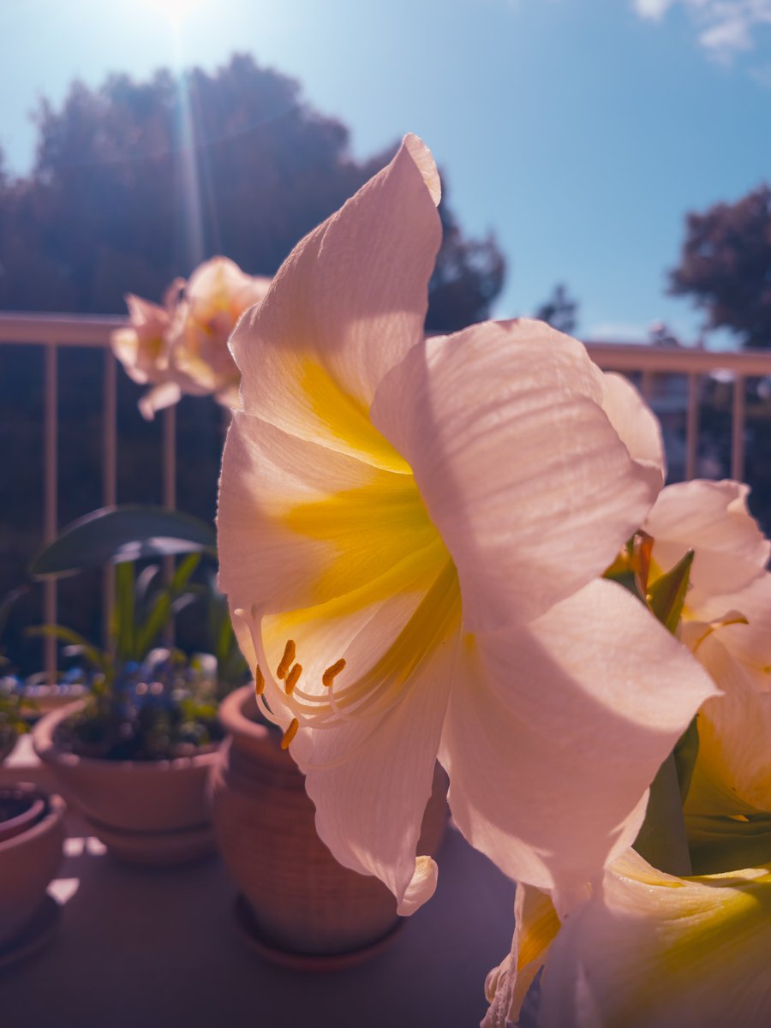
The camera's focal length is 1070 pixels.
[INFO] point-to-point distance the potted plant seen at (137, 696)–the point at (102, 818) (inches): 8.3
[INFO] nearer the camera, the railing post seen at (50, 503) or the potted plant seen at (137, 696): potted plant
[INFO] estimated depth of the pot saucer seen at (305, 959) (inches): 39.7
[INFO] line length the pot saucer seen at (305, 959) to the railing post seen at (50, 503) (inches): 51.0
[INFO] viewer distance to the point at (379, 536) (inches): 22.7
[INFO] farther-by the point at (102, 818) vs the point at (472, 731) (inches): 28.0
